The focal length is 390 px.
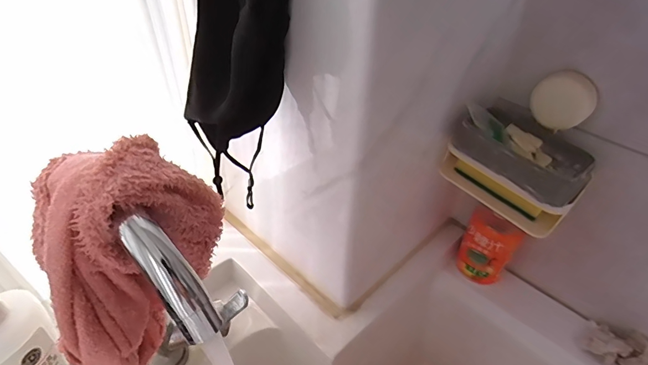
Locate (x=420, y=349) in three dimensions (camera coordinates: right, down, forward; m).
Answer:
(0.152, 0.263, 0.624)

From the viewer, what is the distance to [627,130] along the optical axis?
37.2 centimetres

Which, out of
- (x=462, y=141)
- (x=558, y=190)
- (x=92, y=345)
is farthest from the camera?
(x=462, y=141)

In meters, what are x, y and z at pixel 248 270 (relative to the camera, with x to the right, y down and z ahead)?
(-0.098, 0.114, 0.515)

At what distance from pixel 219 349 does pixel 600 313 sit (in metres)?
0.464

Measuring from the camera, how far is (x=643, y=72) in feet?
1.137

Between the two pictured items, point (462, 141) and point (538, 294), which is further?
point (538, 294)

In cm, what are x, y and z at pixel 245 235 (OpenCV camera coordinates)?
(-11.2, 7.6, 56.4)

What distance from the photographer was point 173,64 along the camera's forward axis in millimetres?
425

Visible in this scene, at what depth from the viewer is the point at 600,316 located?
1.557 ft

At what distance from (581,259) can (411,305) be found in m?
0.250

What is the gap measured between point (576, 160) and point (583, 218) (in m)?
0.098

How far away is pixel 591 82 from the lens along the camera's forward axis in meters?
0.373

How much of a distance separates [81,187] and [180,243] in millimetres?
72

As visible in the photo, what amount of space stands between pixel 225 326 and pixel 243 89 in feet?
0.915

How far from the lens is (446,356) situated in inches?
23.74

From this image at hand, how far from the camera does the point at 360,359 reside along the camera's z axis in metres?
0.642

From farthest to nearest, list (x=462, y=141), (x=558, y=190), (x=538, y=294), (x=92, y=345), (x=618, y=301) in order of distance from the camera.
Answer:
(x=538, y=294), (x=618, y=301), (x=462, y=141), (x=558, y=190), (x=92, y=345)

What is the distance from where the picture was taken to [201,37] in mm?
315

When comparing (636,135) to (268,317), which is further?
(268,317)

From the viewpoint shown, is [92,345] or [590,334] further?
[590,334]

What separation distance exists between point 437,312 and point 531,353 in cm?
13.8

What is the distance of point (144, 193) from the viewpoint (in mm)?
223
